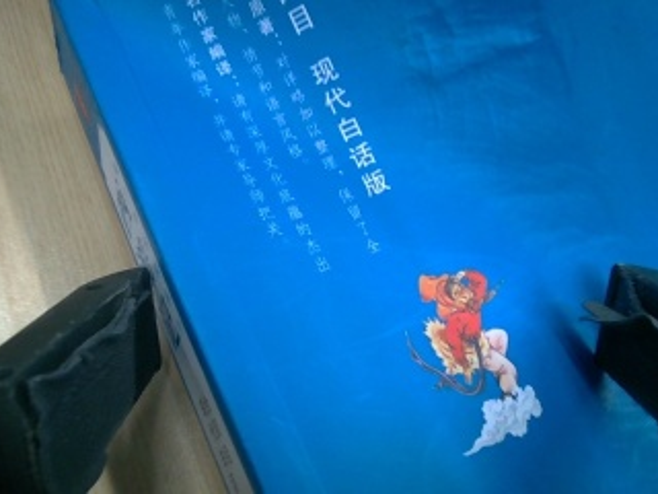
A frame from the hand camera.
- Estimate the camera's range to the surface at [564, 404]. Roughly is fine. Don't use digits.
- Eight centimetres.
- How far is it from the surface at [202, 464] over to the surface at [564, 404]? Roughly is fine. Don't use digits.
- Seven centimetres.
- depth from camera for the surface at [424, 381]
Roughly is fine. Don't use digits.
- Seven centimetres.
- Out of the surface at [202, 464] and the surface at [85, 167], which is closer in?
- The surface at [202, 464].
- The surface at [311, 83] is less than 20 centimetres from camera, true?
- Yes.
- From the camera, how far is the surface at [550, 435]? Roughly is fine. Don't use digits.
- Eight centimetres.
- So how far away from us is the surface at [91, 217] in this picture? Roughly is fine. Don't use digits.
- Eleven centimetres.
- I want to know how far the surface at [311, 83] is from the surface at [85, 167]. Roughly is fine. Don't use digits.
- Seven centimetres.
